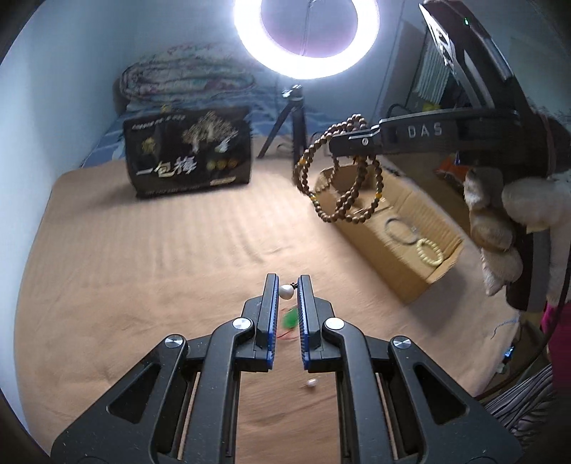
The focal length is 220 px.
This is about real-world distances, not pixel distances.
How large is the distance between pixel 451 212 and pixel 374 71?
151.1cm

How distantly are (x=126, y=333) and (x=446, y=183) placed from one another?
6.658ft

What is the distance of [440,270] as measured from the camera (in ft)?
0.966

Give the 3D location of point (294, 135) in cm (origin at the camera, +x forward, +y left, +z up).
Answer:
(42.3, -1.7, 18.3)

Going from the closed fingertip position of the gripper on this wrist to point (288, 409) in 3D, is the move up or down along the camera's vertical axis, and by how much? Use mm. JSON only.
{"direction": "down", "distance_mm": 157}

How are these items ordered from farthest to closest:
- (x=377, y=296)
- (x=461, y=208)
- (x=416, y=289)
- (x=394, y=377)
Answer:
1. (x=461, y=208)
2. (x=377, y=296)
3. (x=416, y=289)
4. (x=394, y=377)

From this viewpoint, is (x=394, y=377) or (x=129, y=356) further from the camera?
(x=129, y=356)

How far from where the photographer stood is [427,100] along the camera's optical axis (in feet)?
5.341

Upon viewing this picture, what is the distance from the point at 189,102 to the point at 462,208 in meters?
1.856

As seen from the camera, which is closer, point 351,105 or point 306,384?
point 306,384

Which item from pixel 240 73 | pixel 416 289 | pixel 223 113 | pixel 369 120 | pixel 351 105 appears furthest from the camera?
pixel 369 120

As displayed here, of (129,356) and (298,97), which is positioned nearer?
(129,356)

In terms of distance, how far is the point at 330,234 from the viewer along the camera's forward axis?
1.179 ft

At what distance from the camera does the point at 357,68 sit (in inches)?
61.89

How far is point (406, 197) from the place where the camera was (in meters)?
0.401

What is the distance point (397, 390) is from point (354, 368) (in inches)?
0.65

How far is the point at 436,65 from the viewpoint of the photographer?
4.194ft

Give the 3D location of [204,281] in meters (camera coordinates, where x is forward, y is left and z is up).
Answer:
(0.266, 0.106, -0.073)

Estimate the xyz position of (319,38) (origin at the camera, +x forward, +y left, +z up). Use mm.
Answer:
(295, -63, 344)

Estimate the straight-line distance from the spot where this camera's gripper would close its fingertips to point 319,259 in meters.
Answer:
0.195

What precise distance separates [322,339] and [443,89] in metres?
2.590

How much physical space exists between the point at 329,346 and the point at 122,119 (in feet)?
3.770

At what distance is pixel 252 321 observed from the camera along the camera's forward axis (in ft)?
0.256

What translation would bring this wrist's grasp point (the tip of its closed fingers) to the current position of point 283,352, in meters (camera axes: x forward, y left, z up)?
(0.085, 0.003, -0.108)

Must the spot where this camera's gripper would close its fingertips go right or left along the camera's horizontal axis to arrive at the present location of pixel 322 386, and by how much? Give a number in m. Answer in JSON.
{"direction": "right", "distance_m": 0.040}

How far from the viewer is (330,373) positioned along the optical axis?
20.2cm

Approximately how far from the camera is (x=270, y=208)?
1.269ft
